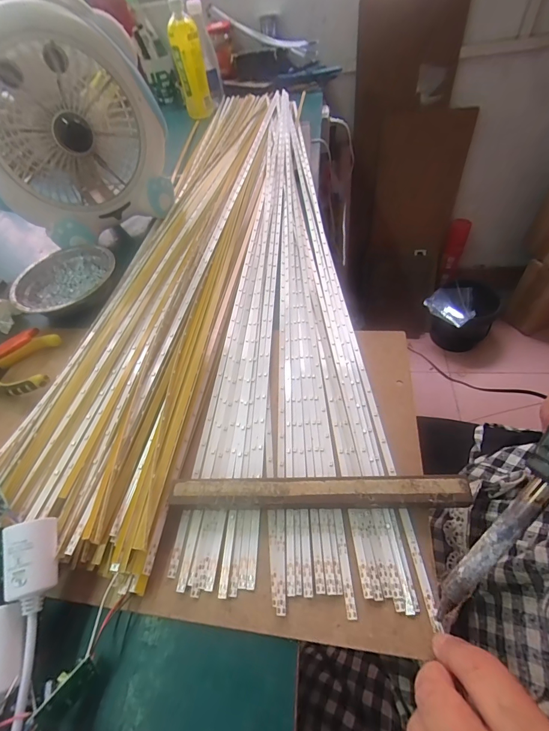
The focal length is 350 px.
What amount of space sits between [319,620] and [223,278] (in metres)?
0.339

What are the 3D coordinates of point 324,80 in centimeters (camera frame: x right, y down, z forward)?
(11.7, -66.5, 81.6)

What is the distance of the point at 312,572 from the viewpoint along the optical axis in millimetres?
237

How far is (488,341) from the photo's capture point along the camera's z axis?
46.11 inches

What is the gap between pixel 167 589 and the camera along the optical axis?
243 mm

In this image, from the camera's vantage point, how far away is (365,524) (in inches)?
9.95

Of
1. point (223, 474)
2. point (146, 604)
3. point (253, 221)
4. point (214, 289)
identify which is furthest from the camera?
point (253, 221)

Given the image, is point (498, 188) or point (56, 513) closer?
point (56, 513)

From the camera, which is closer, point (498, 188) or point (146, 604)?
point (146, 604)

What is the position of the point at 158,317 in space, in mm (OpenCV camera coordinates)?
(-125, -52, 377)

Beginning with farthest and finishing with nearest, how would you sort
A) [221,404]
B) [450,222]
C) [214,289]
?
[450,222] > [214,289] > [221,404]

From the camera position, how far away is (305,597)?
22.9 centimetres

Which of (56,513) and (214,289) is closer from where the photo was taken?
(56,513)

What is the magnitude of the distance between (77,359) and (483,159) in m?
1.254

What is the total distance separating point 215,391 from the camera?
340 mm

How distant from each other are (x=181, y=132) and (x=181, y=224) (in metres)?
0.638

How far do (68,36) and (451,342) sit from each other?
3.970ft

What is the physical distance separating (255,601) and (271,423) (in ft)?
0.433

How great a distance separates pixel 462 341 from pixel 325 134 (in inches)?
30.72

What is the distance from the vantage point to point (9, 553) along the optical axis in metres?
0.218

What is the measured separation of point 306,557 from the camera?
0.799ft

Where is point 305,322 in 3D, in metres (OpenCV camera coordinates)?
(0.034, -0.047, 0.381)

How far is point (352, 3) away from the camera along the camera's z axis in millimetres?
685
